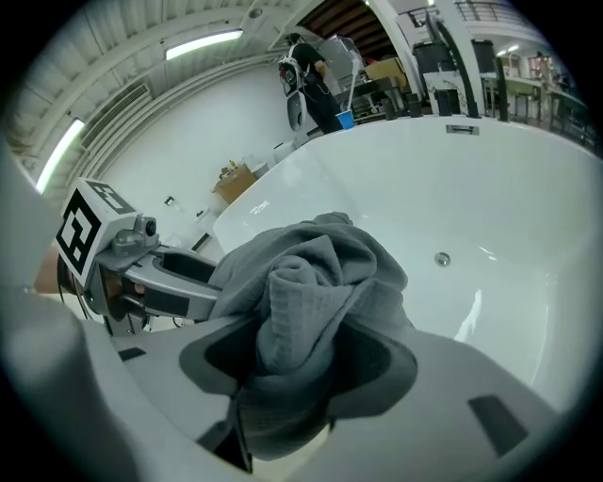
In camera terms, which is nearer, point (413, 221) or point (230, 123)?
point (413, 221)

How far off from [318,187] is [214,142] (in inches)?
110.16

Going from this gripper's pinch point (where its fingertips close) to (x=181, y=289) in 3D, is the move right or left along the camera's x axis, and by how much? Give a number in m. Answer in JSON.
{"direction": "left", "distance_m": 0.086}

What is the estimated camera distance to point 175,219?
2.19 metres

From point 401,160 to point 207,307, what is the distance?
68.0 cm

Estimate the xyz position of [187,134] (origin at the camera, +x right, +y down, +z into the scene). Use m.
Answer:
(-2.043, -2.026, 1.825)

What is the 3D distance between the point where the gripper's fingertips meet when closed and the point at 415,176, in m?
0.63

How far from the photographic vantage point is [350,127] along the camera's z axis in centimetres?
50.6

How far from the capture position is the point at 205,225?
2032 millimetres

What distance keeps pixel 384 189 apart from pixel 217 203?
293.5 centimetres

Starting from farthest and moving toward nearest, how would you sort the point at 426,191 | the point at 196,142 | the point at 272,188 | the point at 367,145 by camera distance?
the point at 196,142 > the point at 272,188 > the point at 367,145 > the point at 426,191

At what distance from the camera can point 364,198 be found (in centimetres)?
67.4

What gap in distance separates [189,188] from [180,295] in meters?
3.07

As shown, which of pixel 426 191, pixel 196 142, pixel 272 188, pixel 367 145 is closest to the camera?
pixel 426 191

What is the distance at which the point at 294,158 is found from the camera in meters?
0.68

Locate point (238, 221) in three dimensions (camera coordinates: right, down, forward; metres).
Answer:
(-0.256, -0.093, 0.579)

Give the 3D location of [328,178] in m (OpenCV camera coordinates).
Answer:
(0.165, -0.359, 0.732)

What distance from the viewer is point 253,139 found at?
256.5 centimetres

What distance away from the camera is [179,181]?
2039mm

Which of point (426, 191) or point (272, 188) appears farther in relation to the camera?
point (272, 188)

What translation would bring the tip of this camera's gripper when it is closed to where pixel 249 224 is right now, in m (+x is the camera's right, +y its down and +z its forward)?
(-0.207, -0.135, 0.489)

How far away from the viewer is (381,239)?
63.2 cm

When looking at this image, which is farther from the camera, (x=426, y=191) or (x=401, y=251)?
(x=401, y=251)

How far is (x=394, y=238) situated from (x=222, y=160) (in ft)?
10.18

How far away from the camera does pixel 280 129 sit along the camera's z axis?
2798 millimetres

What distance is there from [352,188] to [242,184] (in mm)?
1943
